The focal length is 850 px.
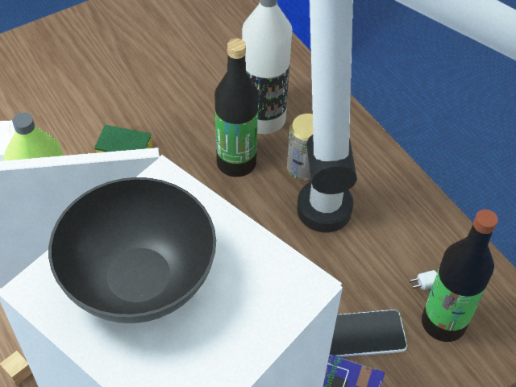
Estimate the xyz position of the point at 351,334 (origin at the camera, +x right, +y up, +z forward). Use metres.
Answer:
(0.154, -0.231, 1.392)

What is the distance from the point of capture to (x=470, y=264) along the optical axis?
1.23m

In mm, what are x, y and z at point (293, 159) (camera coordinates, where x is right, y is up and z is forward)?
(66, 63, 1550)

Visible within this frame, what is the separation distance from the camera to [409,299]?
1.44 meters

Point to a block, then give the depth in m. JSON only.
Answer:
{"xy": [16, 368], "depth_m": 1.319}

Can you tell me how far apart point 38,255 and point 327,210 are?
1.867ft

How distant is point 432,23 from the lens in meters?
2.77

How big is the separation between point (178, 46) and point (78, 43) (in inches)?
8.35

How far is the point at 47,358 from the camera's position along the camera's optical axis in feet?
2.96

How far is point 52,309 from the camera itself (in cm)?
85.5

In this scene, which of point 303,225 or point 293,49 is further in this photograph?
point 293,49

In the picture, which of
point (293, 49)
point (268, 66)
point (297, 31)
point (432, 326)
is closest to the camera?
point (432, 326)

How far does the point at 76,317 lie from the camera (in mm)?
850

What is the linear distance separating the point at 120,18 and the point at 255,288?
112.4cm

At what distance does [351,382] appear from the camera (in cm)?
128.3

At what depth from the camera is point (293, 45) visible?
1808 millimetres

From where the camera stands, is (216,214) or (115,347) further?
(216,214)

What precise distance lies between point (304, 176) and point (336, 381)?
1.417ft
